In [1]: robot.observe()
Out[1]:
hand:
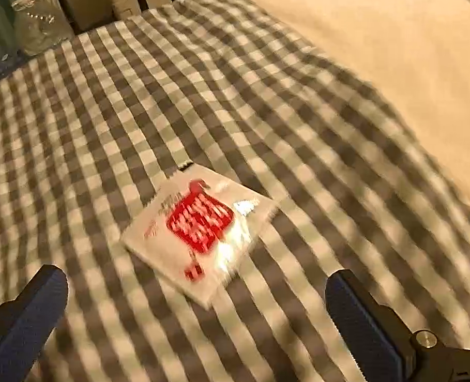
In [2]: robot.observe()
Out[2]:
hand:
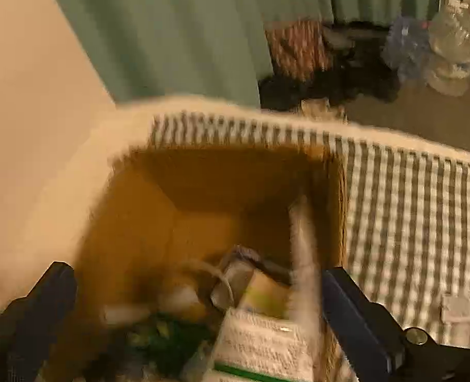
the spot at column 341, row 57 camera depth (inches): 57
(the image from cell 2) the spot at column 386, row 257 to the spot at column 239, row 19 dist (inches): 38
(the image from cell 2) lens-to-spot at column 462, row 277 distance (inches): 12
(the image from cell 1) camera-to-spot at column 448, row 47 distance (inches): 9
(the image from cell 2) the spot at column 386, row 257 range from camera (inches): 13
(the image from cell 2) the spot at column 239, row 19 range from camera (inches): 39
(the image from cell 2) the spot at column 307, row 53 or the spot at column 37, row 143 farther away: spot at column 307, row 53
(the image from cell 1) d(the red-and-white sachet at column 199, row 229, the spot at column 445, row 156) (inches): 6
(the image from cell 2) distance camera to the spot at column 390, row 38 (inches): 49
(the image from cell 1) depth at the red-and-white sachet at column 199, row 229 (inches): 6
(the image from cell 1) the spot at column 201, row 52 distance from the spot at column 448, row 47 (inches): 9
